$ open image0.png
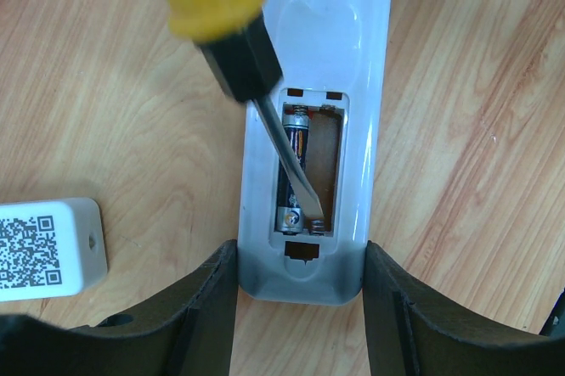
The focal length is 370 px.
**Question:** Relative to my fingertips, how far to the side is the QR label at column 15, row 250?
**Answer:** 102 mm left

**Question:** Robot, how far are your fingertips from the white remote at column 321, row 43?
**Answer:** 78 mm

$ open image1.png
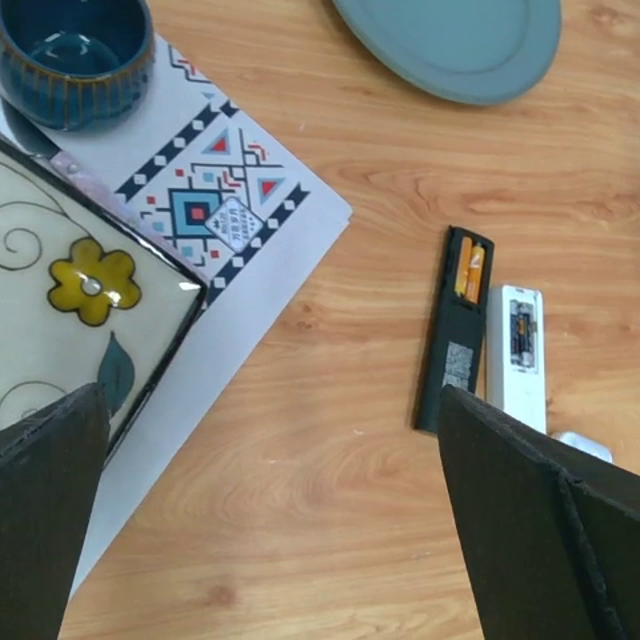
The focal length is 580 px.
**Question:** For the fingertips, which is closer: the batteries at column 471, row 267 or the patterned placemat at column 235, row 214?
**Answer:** the patterned placemat

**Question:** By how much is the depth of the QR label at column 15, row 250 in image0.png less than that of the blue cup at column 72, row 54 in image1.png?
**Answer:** 204 mm

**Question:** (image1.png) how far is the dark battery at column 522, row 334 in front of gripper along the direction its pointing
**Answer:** 168 mm

